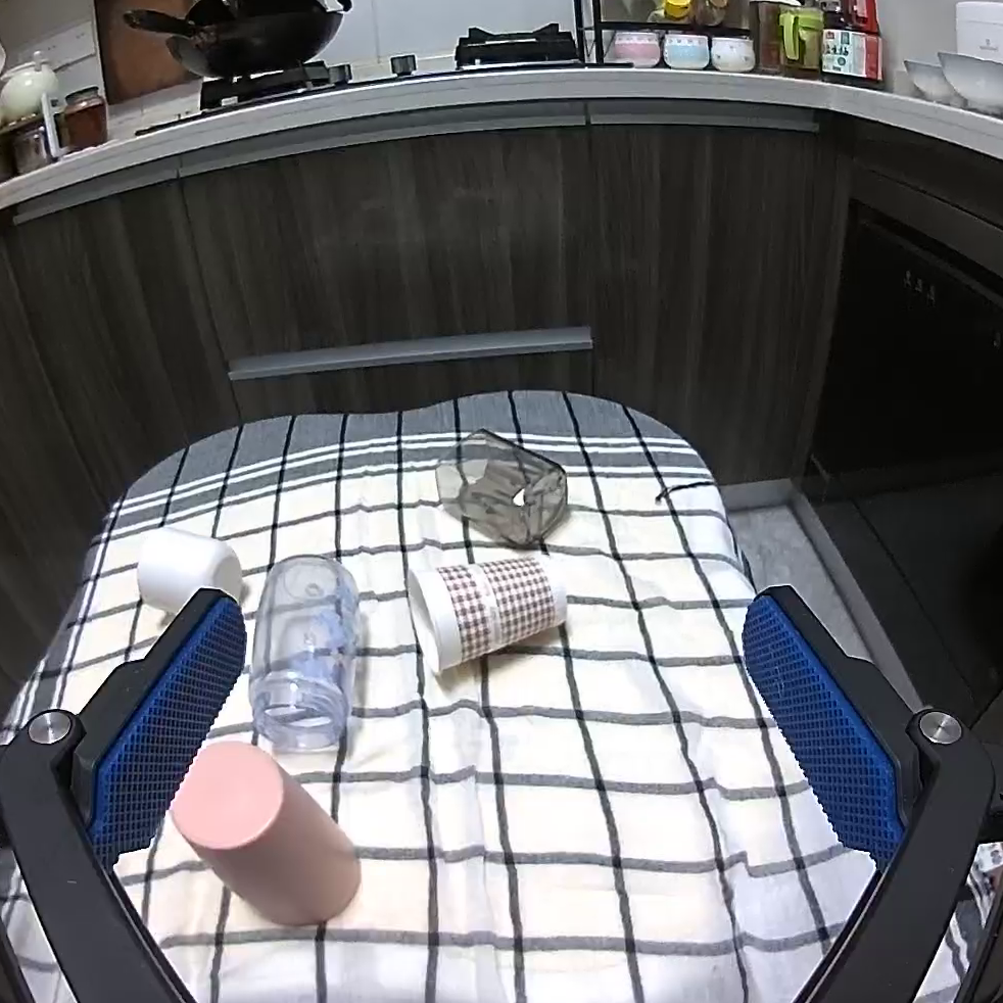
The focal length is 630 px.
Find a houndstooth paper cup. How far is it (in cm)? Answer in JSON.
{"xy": [470, 611], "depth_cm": 36.8}
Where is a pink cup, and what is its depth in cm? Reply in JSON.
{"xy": [242, 814], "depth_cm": 20.6}
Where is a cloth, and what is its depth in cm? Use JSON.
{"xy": [594, 842], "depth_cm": 27.9}
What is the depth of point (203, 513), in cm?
55.0
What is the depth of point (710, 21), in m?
0.974
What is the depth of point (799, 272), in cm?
88.8
